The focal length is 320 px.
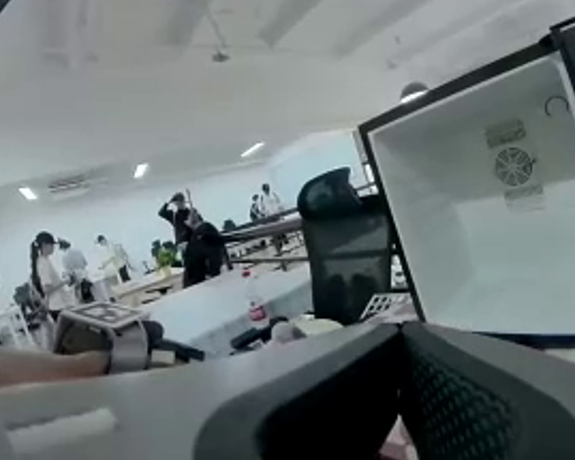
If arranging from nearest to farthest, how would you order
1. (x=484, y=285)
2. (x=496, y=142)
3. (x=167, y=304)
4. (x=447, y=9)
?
(x=496, y=142) → (x=484, y=285) → (x=167, y=304) → (x=447, y=9)

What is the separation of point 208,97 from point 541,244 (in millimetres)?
4819

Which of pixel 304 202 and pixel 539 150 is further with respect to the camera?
pixel 304 202

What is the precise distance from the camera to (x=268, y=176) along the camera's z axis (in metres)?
6.118

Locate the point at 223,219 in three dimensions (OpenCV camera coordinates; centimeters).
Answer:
(-109.2, -17.1, 578.2)

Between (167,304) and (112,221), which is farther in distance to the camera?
(112,221)

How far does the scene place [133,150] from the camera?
4402mm

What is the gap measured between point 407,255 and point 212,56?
4.808m

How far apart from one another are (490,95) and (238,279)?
193.1 centimetres

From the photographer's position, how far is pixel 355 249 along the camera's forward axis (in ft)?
4.313

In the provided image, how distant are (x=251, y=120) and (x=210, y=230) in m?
2.350

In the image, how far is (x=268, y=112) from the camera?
4948 millimetres

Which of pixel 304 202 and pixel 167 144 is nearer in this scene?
pixel 304 202

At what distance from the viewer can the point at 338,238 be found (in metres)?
1.393

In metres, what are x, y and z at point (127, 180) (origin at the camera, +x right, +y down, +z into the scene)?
(-2.659, -0.725, 5.434)

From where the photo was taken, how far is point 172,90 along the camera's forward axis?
14.589ft

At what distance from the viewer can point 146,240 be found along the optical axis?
5.497 meters

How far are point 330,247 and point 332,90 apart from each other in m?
4.595

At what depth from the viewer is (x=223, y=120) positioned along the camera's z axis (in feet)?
15.588

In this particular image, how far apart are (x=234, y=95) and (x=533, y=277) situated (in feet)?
15.909

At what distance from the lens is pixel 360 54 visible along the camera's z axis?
17.337 feet

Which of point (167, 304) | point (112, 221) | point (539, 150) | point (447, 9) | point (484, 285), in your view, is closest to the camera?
point (539, 150)

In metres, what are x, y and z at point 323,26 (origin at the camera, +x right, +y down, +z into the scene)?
(0.401, -3.196, 4.558)
